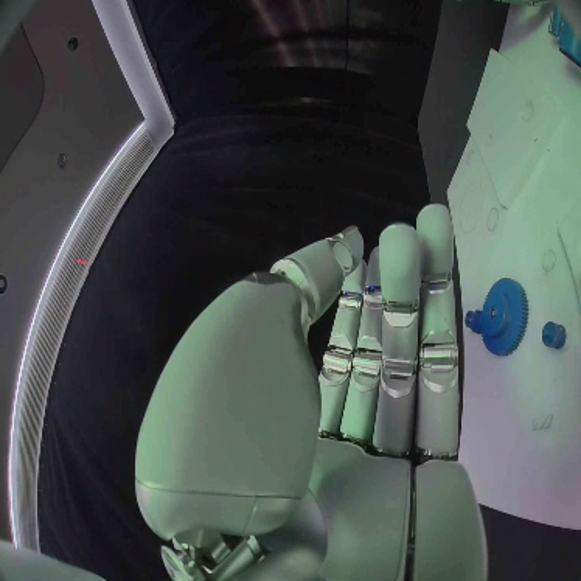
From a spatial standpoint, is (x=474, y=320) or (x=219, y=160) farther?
(x=219, y=160)

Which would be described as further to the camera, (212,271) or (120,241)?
(120,241)

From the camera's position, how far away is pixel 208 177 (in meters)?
1.091

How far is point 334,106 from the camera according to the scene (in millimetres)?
1091

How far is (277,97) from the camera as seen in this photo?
3.809ft

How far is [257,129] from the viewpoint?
1.159 m

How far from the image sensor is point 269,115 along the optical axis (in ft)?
3.904

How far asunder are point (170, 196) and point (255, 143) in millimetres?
568

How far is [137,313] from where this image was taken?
2.857 ft

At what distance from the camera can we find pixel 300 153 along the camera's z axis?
3.241 ft

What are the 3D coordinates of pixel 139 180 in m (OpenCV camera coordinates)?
(-1.204, -0.723, 1.373)

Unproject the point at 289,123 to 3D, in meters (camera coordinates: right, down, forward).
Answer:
(-0.010, -0.784, 1.106)

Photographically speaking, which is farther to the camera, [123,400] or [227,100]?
[227,100]

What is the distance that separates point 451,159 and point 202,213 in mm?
1011

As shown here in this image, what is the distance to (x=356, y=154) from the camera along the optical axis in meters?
0.908

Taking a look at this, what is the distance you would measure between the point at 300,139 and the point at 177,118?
46.51 inches

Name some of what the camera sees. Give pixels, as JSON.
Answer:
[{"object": "blue gear", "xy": [505, 314]}]

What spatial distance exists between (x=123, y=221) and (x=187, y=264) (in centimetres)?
84.0
